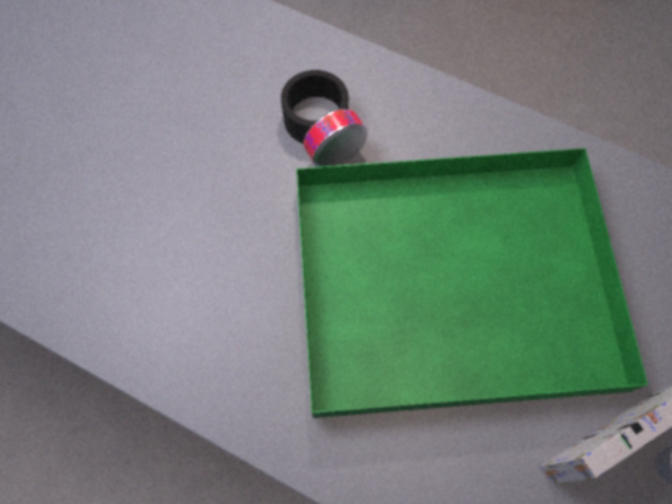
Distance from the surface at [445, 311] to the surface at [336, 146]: 260 mm
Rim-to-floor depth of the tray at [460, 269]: 44 mm
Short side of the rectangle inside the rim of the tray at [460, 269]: 319 mm
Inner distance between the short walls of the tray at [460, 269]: 388 mm
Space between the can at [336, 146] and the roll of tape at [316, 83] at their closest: 6 mm
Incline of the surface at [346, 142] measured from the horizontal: 90 degrees
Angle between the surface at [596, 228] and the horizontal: 89 degrees
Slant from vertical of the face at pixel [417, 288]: 90 degrees
